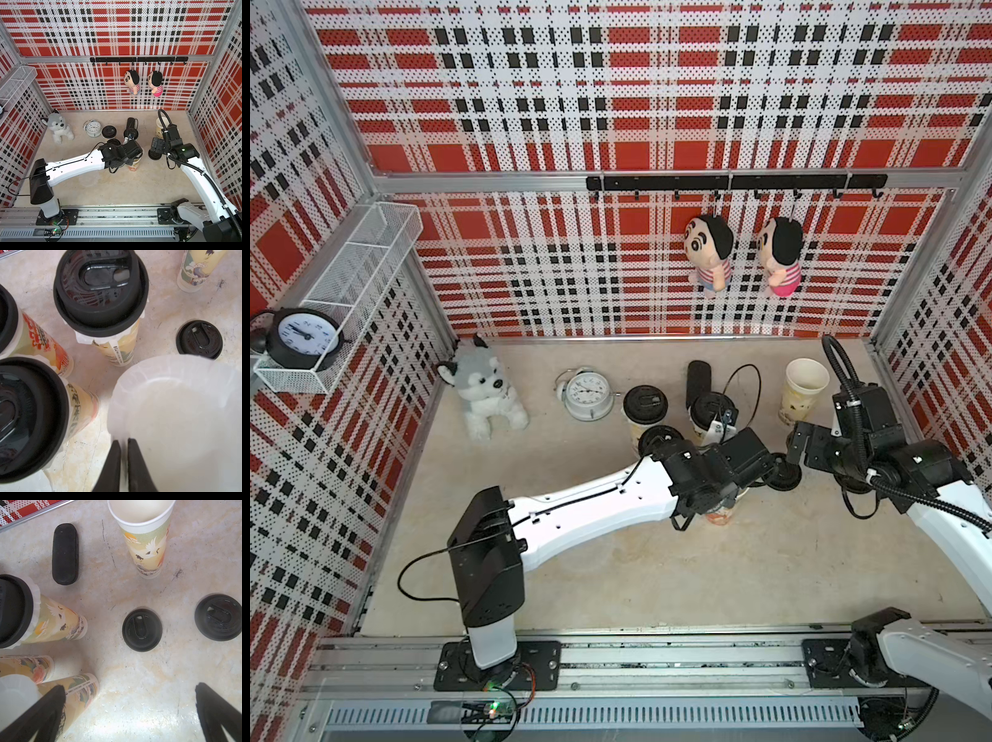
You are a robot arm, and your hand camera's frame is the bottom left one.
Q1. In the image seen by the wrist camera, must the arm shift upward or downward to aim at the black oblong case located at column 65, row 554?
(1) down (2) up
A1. (2) up

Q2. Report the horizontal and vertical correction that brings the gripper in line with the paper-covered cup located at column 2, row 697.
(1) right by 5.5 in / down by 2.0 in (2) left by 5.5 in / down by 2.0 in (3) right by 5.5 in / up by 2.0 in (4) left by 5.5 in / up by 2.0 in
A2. (2) left by 5.5 in / down by 2.0 in

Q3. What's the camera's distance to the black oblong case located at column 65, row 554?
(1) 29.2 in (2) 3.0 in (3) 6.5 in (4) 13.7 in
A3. (4) 13.7 in

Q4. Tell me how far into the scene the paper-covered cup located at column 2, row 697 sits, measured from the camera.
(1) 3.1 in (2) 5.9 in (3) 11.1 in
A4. (2) 5.9 in

